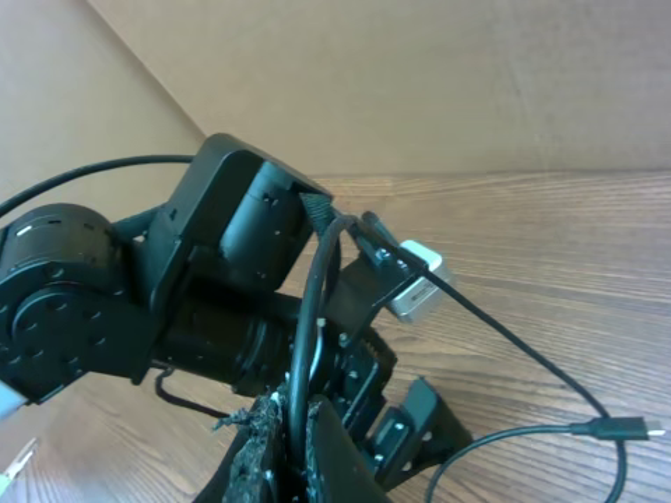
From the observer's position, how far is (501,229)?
1.870 feet

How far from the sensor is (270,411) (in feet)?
0.264

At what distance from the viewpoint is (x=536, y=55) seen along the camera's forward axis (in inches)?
18.46

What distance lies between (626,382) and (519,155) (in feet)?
0.976

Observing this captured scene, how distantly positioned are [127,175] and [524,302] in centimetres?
80.5

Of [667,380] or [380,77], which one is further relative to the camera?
[380,77]

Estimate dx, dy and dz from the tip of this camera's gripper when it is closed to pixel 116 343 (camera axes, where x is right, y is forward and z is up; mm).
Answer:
(-90, 99, -6)

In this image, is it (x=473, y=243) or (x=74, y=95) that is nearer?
(x=473, y=243)

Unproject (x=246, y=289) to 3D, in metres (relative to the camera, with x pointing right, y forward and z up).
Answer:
(-0.046, 0.231, -0.020)

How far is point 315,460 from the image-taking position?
2.61 inches

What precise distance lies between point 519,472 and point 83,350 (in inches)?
14.74

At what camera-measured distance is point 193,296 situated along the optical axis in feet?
0.735

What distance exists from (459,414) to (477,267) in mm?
177

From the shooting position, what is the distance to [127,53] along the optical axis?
2.963 feet

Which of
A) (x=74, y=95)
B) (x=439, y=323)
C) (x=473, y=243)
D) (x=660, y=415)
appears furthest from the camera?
(x=74, y=95)

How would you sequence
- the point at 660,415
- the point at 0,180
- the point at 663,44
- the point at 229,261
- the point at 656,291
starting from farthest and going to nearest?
the point at 0,180
the point at 656,291
the point at 663,44
the point at 660,415
the point at 229,261

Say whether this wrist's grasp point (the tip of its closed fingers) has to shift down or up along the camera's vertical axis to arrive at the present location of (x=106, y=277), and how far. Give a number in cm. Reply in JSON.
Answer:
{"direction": "up", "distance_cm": 2.3}

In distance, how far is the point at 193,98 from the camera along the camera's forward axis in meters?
0.877

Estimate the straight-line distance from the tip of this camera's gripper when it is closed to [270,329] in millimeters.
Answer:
155

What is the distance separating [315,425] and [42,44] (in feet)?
3.251

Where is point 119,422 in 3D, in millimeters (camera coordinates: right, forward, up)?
(-368, 746, -292)

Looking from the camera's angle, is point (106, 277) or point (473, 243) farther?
point (473, 243)

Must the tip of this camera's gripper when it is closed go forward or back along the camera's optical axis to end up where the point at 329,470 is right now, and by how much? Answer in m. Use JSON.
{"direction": "back", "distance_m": 0.033}

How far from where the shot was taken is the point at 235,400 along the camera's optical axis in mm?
633

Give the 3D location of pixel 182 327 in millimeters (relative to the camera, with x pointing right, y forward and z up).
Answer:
(-76, 219, -38)

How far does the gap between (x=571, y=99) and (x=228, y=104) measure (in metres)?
0.569

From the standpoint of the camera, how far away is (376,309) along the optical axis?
10.47 inches
